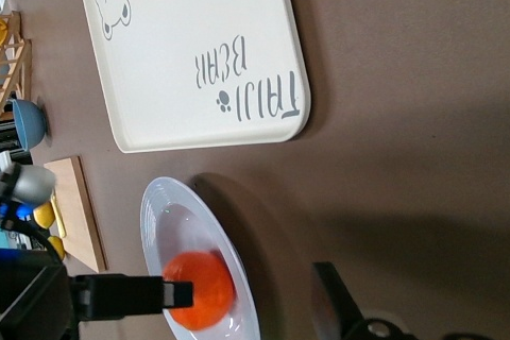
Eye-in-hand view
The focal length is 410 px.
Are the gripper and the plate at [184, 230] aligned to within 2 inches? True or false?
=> false
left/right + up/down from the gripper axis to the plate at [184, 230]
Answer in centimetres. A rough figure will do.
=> Move the gripper 2 centimetres left and 9 centimetres down.
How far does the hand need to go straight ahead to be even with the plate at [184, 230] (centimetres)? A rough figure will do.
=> 28 centimetres in the pointing direction.
